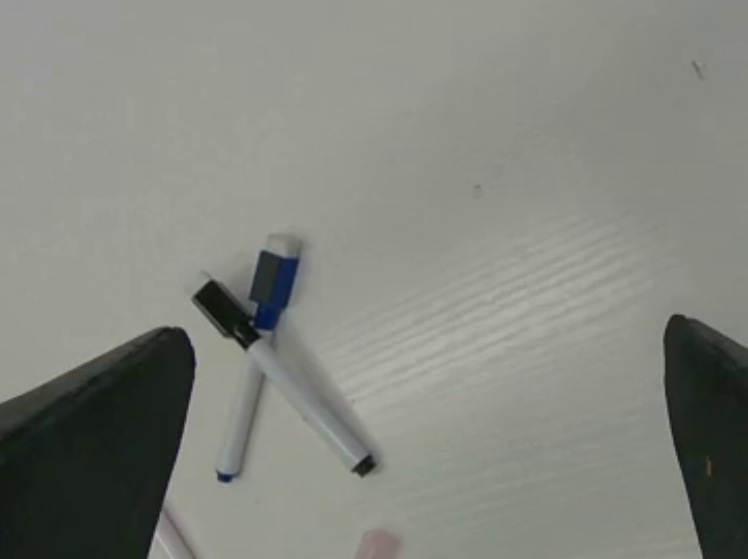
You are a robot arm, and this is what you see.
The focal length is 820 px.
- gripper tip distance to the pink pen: 20.8 cm
